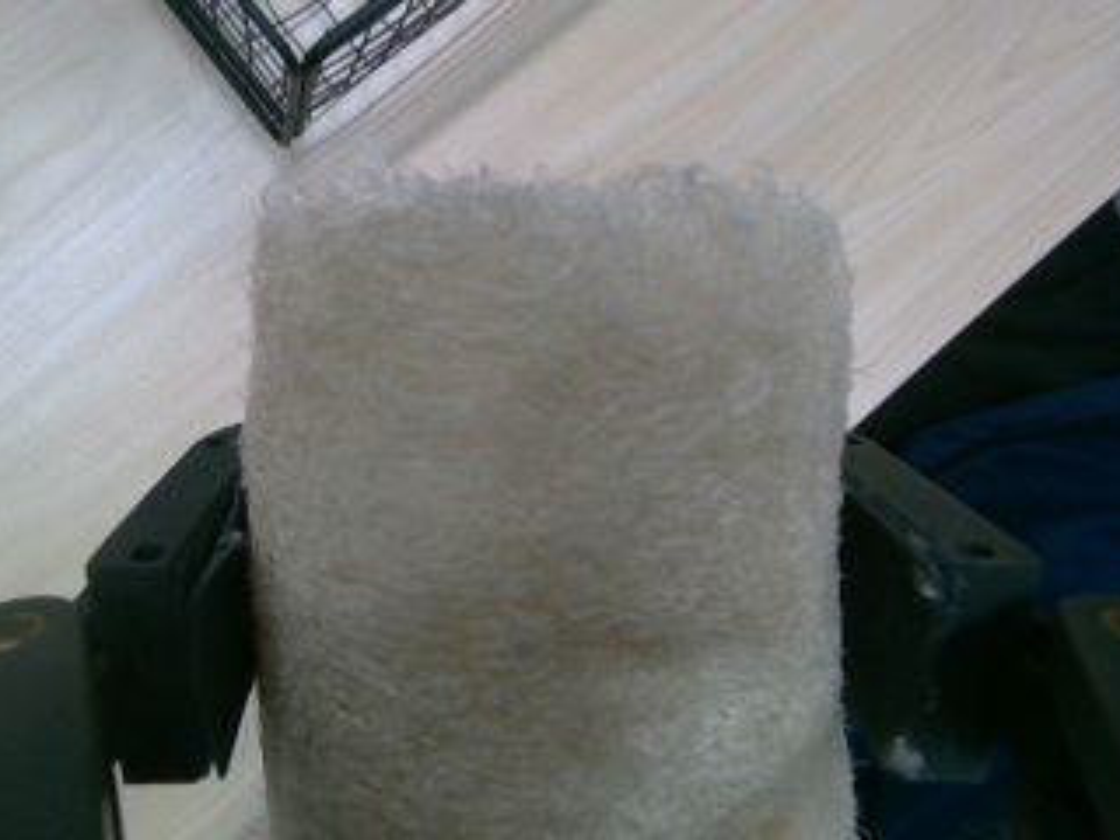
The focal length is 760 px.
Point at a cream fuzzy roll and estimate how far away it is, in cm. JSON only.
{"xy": [551, 526], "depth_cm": 6.3}
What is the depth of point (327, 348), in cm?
6.4
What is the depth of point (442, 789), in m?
0.068
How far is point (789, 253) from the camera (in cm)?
6.3
